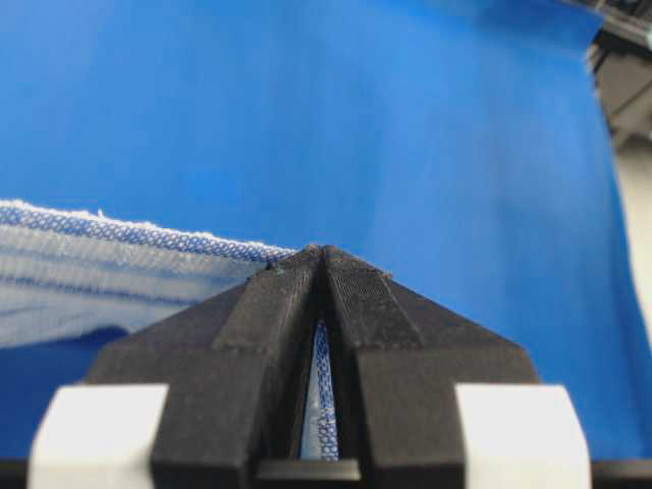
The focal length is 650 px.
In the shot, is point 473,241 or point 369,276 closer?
point 369,276

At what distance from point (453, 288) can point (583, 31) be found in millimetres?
281

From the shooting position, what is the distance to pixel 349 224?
0.331 m

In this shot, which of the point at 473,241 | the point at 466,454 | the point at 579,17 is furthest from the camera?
the point at 579,17

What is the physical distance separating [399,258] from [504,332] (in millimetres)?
66

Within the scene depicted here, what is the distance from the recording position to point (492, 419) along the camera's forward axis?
0.078m

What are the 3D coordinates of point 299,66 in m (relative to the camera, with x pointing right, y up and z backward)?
(-0.009, 0.100, -0.371)

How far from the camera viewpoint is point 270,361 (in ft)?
0.319

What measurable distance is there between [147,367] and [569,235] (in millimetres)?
344

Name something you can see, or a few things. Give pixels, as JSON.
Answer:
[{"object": "towel", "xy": [103, 266]}, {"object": "striped hem", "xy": [322, 406]}]

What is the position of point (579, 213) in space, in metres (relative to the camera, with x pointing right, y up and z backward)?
(0.162, 0.017, -0.398)

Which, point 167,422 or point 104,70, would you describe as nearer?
point 167,422

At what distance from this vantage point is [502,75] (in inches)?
17.22

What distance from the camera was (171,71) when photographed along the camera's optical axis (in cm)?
33.6

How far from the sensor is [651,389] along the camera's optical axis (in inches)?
13.79

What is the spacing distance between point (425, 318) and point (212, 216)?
0.687 ft

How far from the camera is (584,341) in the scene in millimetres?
350

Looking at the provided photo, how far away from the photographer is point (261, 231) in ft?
1.016
